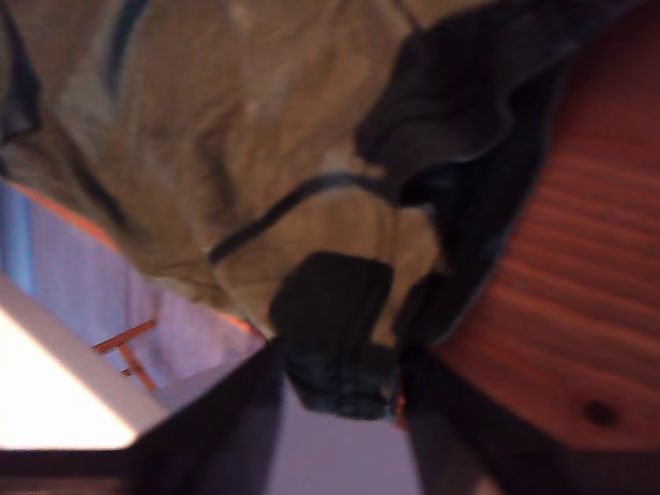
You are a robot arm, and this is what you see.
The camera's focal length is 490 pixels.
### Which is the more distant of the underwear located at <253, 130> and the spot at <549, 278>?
The underwear located at <253, 130>.

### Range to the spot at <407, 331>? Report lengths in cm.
12.4 centimeters.

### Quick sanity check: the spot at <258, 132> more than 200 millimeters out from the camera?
No.

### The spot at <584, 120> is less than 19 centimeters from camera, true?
Yes.

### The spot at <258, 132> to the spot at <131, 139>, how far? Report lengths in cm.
7.5 centimeters.

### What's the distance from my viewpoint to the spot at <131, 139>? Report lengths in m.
0.196 meters.

